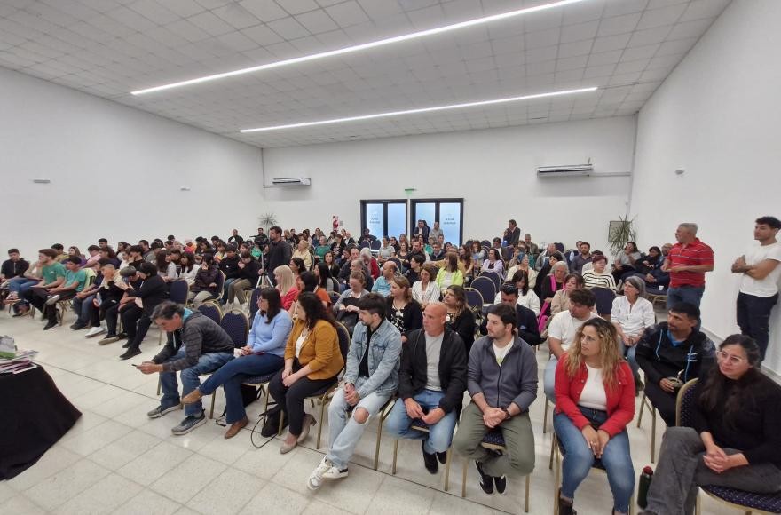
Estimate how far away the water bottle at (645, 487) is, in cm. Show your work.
Opposite edges: (648, 465), (639, 507)
Physical size ≈ 27.1 cm
Apparent size = √((648 - 639)² + (507 - 465)²) = 43 px
Focal length ≈ 320 px
Distance from the camera = focal length × physical size / apparent size = 320 × 27.1 / 43 = 201.7 cm
